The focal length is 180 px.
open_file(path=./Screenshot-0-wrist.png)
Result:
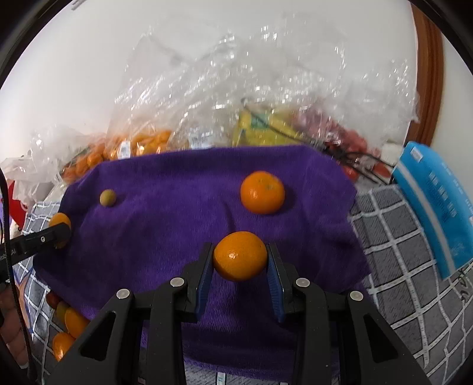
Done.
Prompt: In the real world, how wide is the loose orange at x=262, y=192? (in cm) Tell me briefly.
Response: In reality, the loose orange at x=262, y=192 is 4.2 cm wide.

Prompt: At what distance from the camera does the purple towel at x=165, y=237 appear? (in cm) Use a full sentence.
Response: Seen from the camera, the purple towel at x=165, y=237 lies at a depth of 16.7 cm.

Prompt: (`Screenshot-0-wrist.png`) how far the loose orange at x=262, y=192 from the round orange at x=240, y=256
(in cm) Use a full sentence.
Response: The segment joining the loose orange at x=262, y=192 and the round orange at x=240, y=256 has a length of 7.6 cm.

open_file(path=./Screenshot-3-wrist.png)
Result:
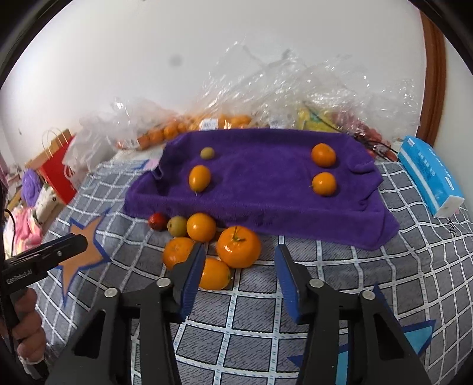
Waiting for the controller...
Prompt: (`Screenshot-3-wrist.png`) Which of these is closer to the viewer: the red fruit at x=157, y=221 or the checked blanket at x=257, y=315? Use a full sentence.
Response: Of the red fruit at x=157, y=221 and the checked blanket at x=257, y=315, the lower depth value goes to the checked blanket.

